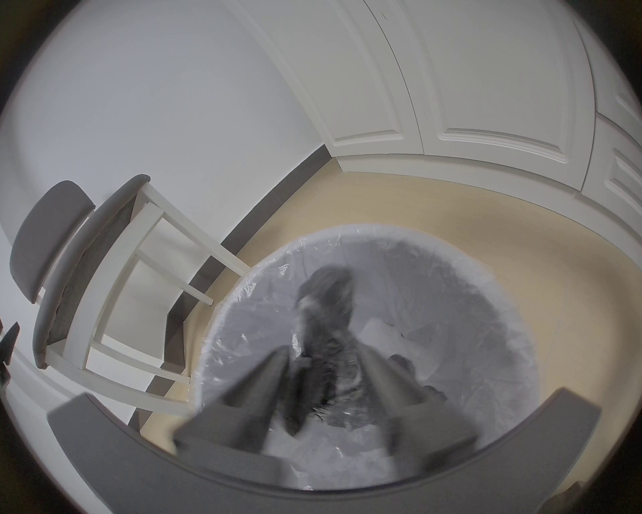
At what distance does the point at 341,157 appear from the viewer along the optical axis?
0.649m

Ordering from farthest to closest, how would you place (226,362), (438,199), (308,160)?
1. (308,160)
2. (438,199)
3. (226,362)

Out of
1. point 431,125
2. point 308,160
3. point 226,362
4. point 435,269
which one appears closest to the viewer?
point 435,269

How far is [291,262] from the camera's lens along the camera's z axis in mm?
158

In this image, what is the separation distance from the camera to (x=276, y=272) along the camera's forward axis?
0.161m

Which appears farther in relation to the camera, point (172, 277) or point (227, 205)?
point (227, 205)

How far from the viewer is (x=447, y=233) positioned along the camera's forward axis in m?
0.329

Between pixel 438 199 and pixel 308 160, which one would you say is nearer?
pixel 438 199

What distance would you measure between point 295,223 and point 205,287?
1.755ft

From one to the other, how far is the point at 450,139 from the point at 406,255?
0.410 meters

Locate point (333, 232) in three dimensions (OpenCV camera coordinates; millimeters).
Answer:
(10, -21, 136)

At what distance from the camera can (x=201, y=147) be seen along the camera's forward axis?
521 millimetres

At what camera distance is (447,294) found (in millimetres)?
88

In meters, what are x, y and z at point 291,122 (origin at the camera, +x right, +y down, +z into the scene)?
(-0.139, -0.637, 0.679)

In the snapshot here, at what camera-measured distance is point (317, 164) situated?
2.785 feet

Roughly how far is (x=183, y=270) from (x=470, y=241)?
1000mm

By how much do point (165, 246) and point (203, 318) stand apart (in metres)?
0.343

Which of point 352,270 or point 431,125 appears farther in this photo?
point 431,125

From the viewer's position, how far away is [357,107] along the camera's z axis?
393 millimetres

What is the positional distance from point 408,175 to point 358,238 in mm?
522

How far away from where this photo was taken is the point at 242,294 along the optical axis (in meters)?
0.156

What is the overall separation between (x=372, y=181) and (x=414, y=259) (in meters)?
0.567

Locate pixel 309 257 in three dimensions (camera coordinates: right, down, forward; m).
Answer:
(-0.010, 0.000, 0.154)
